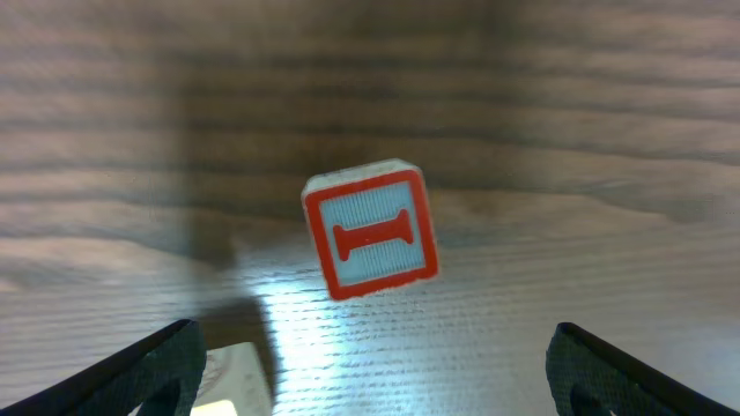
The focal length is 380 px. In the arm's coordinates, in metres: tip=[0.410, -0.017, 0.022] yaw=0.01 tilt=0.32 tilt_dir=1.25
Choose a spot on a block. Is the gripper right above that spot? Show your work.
Block: pixel (365, 203)
Where the gripper would land: (359, 293)
Offset right in the picture ≈ -0.002 m
Offset up in the picture ≈ 0.035 m
Picture right, in the arm's axes = (cos(yaw), sin(yaw)) = (cos(0.01), sin(0.01)) = (1.000, 0.010)
Picture up, in the arm's axes = (-sin(yaw), cos(yaw)) = (-0.010, 1.000)
Move = offset right · picture right + offset up · picture up = -0.002 · (1.000, 0.010) + 0.035 · (-0.010, 1.000) = (-0.002, 0.035) m
New position = tip + move = (0.410, -0.017) + (-0.002, 0.035) = (0.408, 0.018) m
Length of the move = √((-0.002)² + 0.035²) = 0.035 m
Lined up (within 0.02 m)? 0.035 ≥ 0.02, so no
